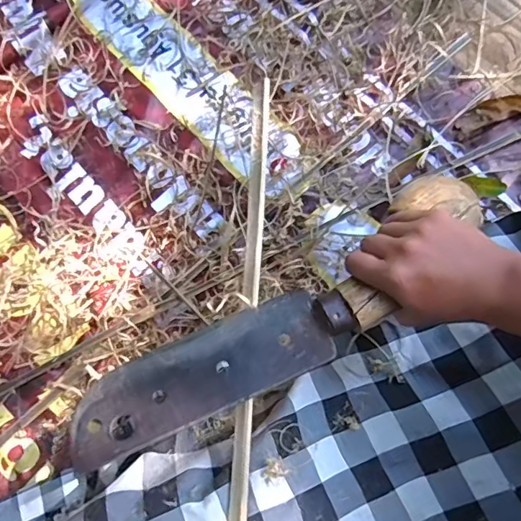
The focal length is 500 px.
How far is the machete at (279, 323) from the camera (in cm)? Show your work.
Edge pixels: (70, 458), (480, 200)
Actual size ≈ 38.4 cm
Size in pixels = √((480 - 70)² + (458 - 200)²) = 484 px
Distance from the camera = focal length · actual size / size in pixels = 500 · 38.4 / 484 = 39.7 cm
